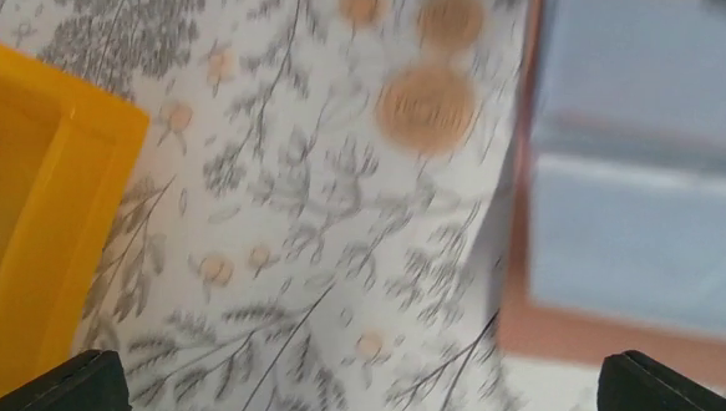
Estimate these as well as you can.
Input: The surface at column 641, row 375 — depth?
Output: approx. 82 mm
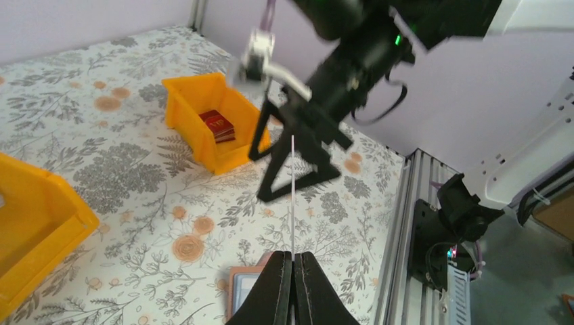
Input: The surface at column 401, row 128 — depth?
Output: approx. 785 mm
